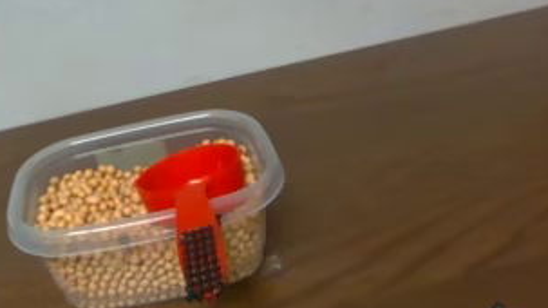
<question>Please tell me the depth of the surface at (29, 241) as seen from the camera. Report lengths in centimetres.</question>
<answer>roughly 29.4 centimetres</answer>
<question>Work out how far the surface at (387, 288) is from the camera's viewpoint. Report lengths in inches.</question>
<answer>roughly 13.6 inches</answer>
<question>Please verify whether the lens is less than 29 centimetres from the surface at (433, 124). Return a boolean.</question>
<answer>false</answer>
